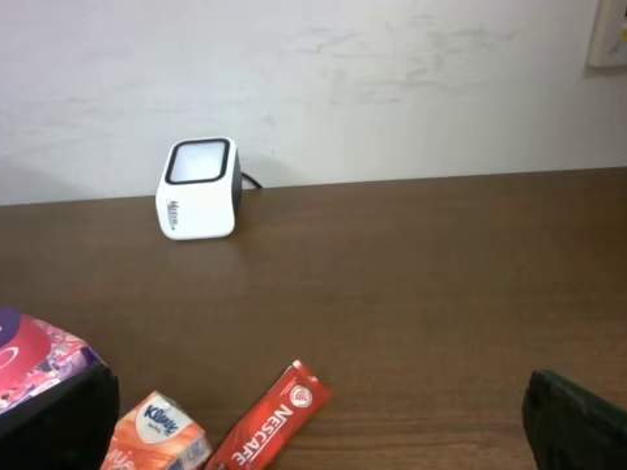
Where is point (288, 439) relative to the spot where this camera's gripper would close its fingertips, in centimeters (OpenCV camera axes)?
(-1.7, 9.6, 17.6)

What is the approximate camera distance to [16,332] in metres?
0.30

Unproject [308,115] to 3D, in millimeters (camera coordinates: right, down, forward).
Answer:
(-6, -165, 587)

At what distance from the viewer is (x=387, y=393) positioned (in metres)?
0.30

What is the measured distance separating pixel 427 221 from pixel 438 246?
57 millimetres

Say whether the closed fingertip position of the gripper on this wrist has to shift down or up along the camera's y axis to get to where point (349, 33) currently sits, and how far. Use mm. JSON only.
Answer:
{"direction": "up", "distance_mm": 290}

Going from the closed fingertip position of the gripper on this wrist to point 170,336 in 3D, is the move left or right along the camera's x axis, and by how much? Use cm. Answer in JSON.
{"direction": "left", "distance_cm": 12.5}

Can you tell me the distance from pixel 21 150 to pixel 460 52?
636mm

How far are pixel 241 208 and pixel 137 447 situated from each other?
376 millimetres

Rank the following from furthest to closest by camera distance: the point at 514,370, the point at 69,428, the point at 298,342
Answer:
1. the point at 298,342
2. the point at 514,370
3. the point at 69,428

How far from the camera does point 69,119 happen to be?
0.60 m

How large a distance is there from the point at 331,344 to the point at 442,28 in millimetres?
419

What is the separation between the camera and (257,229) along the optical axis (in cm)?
52.6

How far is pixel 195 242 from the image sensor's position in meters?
0.51

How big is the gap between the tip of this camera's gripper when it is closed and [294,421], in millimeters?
202

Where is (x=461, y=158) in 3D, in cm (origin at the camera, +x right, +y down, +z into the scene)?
(21.5, -11.1, 61.0)

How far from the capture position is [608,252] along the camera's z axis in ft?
1.39

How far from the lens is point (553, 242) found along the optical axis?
1.467 feet

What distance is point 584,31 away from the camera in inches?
20.56

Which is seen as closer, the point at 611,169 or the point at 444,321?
the point at 444,321

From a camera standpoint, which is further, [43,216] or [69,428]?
[43,216]

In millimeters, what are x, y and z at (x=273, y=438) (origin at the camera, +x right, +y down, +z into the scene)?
(-25, 127, 265)

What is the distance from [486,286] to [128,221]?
45.8 cm

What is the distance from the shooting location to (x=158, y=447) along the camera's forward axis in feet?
0.80

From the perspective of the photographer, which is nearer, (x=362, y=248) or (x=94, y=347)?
(x=94, y=347)

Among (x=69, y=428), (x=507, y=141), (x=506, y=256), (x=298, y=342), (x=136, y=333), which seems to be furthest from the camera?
(x=507, y=141)

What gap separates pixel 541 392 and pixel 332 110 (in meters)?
0.54
